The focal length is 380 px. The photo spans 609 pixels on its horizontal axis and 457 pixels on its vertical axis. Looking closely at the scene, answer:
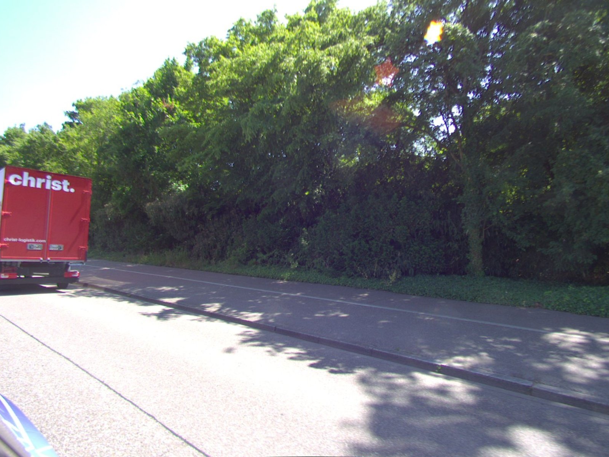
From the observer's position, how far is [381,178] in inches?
488

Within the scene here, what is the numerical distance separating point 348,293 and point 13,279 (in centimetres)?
879

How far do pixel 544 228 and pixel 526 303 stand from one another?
3335mm

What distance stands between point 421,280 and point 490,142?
192 inches

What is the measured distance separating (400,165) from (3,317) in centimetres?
1049

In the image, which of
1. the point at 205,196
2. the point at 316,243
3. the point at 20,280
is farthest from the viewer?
the point at 205,196

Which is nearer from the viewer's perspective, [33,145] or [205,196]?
[205,196]

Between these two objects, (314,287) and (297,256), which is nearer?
(314,287)

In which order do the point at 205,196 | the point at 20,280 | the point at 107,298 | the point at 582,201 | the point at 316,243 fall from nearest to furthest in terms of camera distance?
the point at 582,201
the point at 20,280
the point at 107,298
the point at 316,243
the point at 205,196

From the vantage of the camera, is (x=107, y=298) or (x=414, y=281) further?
(x=107, y=298)

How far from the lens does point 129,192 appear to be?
2524 cm

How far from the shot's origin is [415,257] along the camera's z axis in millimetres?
10532

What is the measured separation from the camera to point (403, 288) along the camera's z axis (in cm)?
1011

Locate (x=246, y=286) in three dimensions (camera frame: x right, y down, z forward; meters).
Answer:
(-1.87, 1.84, 12.39)

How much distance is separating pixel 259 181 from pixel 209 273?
4318mm

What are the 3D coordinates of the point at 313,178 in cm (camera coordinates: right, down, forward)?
(34, -174, 1347)

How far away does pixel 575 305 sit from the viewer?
7.33 meters

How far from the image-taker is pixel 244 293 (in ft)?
36.3

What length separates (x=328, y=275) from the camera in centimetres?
1162

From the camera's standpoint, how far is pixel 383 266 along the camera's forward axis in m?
11.0

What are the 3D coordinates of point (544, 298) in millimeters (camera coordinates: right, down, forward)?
(5122, 1458, 7982)

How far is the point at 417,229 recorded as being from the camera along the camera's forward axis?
1084 cm

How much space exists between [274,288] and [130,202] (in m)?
14.4
